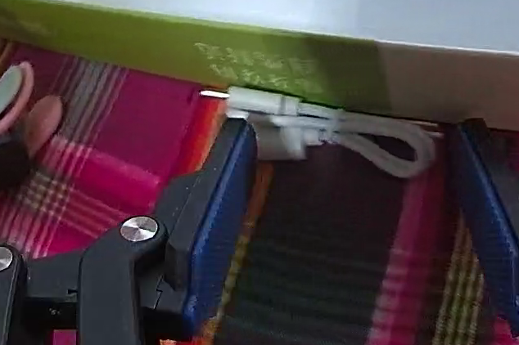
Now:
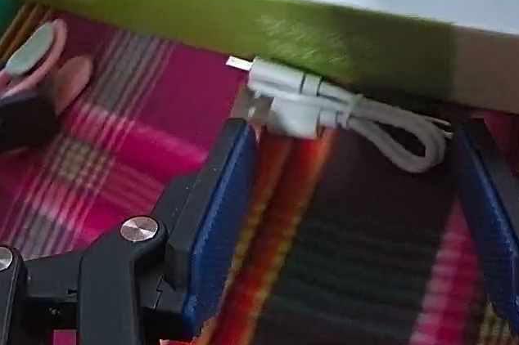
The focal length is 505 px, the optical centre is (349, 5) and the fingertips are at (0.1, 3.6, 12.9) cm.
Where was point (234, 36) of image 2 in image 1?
[181, 61]
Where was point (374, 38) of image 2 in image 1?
[310, 57]
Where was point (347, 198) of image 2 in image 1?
[296, 217]
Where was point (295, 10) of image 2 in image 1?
[228, 36]
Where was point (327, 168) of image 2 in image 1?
[274, 189]
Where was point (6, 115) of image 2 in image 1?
out of view
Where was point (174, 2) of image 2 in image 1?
[124, 31]
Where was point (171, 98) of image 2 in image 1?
[128, 127]
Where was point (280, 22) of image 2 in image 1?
[217, 47]
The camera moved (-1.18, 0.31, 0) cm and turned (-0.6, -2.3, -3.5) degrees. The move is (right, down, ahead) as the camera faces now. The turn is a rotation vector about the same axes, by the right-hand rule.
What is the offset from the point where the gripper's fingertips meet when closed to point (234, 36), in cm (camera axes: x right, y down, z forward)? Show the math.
Same point in image 1: (181, 61)
Lens distortion: too large to triangulate
Estimated depth ≈ 14.1 cm
Right of the camera = (x - centre x) × depth / focal length = (234 - 349) × 14.1 / 505 = -3.2 cm
Down from the camera = (y - centre y) × depth / focal length = (36 - 5) × 14.1 / 505 = 0.9 cm
Offset = (right, down, depth) - fingertips = (-3.2, 0.9, 14.1) - (0.1, 3.6, 12.9) = (-3.3, -2.7, 1.2) cm
Would the fingertips close on that exact spot? no
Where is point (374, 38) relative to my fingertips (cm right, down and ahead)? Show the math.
Same point in image 1: (310, 57)
Lens distortion: small
Without the rotation = (310, 57) rotated by (0.6, 2.3, 3.5) degrees = (327, 50)
Parallax in x = 327 - 374 = -47 px
Pixels from centre = 327 - 349 = -22 px
Depth = (focal length × move right - pixels from centre × move ahead) / parallax = (505 × (-1.18) - (-22) × 0) / (-47) = (-595.9 - 0) / (-47) = -595.9 / (-47) = 12.7 cm
Right of the camera = (x - centre x) × depth / focal length = (374 - 349) × 12.7 / 505 = 0.6 cm
Down from the camera = (y - centre y) × depth / focal length = (38 - 5) × 12.7 / 505 = 0.8 cm
Offset = (right, down, depth) - fingertips = (0.6, 0.8, 12.7) - (0.1, 3.6, 12.9) = (0.5, -2.8, -0.2) cm
Would the fingertips close on that exact spot? no
